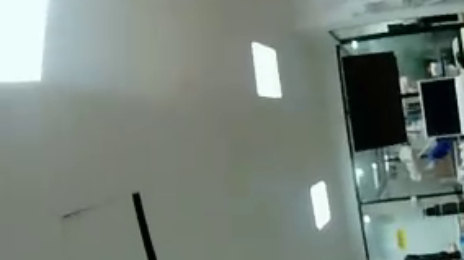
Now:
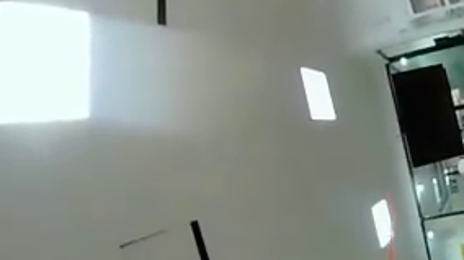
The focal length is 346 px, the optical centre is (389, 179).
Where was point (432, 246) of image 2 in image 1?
[368, 230]
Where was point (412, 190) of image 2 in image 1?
[352, 174]
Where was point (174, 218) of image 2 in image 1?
[117, 189]
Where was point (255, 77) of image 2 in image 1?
[206, 49]
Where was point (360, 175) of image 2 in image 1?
[301, 155]
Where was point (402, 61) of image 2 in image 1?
[353, 44]
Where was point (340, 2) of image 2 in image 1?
out of view
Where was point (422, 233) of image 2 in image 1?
[359, 217]
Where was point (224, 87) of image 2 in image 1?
[175, 57]
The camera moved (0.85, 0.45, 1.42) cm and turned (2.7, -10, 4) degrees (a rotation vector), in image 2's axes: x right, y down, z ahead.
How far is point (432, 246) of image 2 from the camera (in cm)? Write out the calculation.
In image 1: (368, 230)
Lens distortion: small
With the camera's turn undone = (368, 230) rotated by (-2.7, 10, -4) degrees = (433, 246)
Shift in x = 433 - 432 = 1 px, too small to triangulate
Depth ~ 594.7 cm
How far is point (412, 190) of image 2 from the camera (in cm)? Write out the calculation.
In image 1: (352, 174)
Lens distortion: small
With the camera's turn undone = (352, 174) rotated by (-2.7, 10, -4) degrees = (413, 191)
Shift in x = 413 - 412 = 1 px, too small to triangulate
Depth ~ 621.2 cm
